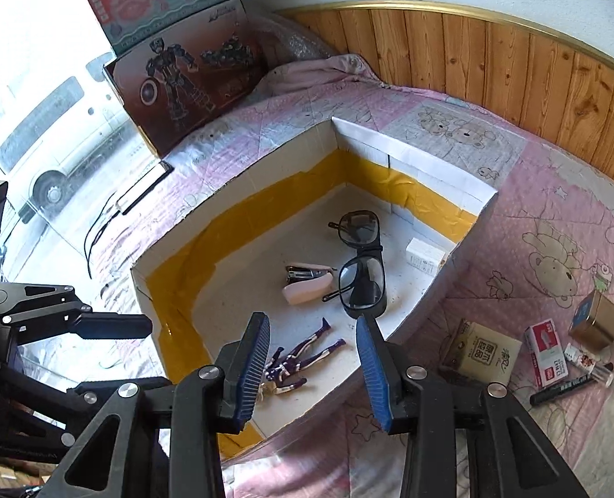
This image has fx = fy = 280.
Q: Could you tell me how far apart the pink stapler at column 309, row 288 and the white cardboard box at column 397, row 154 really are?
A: They're about 176mm apart.
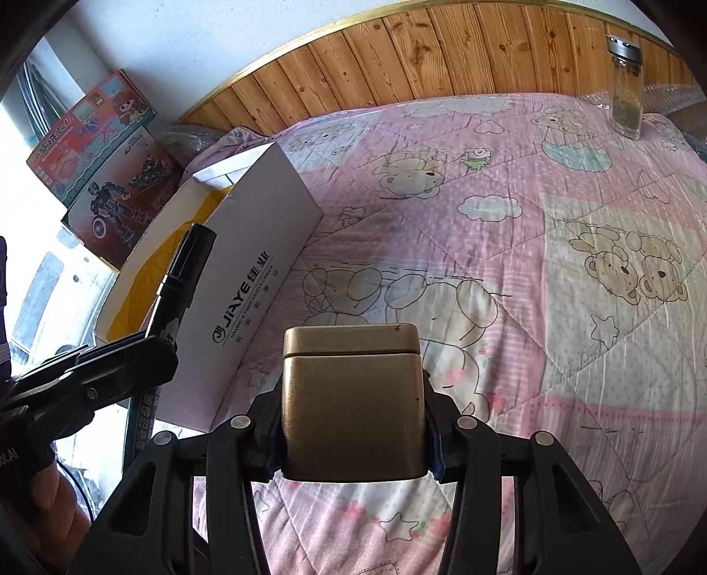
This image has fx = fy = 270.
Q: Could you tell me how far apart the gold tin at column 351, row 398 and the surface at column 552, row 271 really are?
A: They're about 210mm apart.
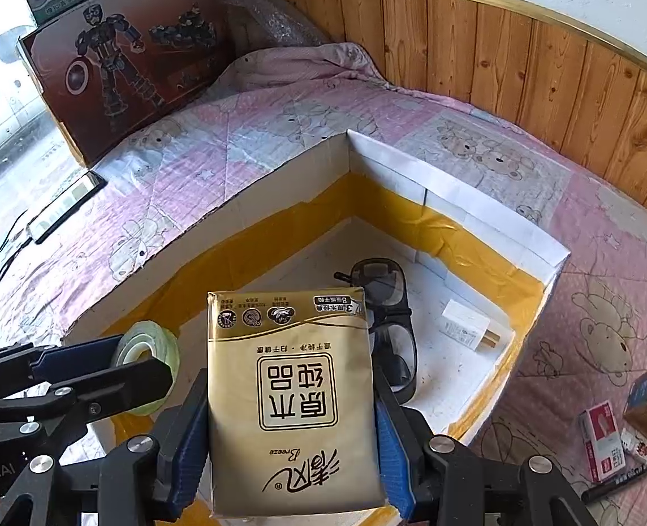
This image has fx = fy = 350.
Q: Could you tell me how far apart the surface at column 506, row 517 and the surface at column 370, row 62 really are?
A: They're about 738mm apart.
